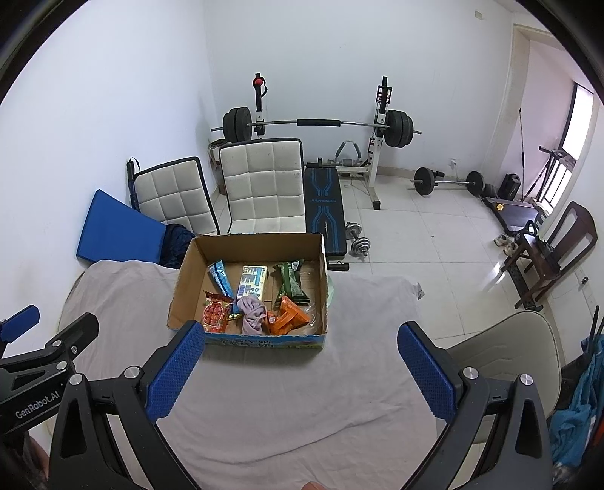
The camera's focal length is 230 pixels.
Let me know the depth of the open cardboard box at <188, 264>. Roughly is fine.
Estimated at 52cm.
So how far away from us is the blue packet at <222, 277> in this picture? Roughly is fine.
The blue packet at <222, 277> sits about 56cm away.
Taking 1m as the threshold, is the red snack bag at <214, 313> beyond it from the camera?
No.
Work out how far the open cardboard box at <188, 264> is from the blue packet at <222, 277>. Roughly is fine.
Somewhere around 9cm.
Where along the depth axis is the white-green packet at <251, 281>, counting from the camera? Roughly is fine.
Close to 54cm.
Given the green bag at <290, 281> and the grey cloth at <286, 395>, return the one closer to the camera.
Going with the grey cloth.
